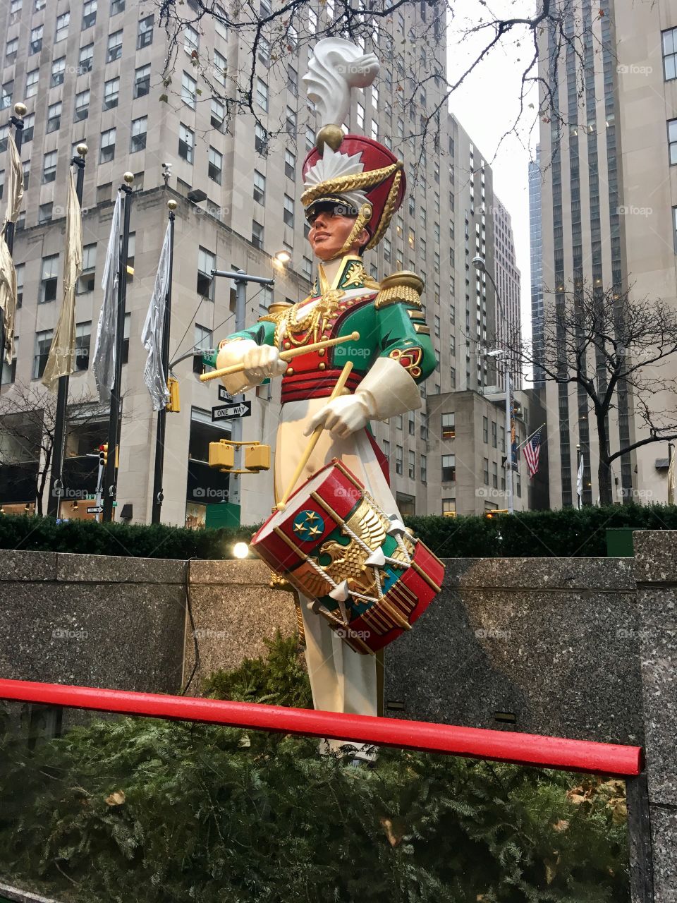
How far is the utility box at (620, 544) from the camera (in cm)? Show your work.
Endpoints: (620, 527), (620, 557)
True span ≈ 22.4 cm
Span in pixels = 557 − 527 = 30 px
Focal length ≈ 720 px
Distance from the camera = focal length × true span ÷ span in pixels = 720 × 22.4 ÷ 30 = 537.6 cm
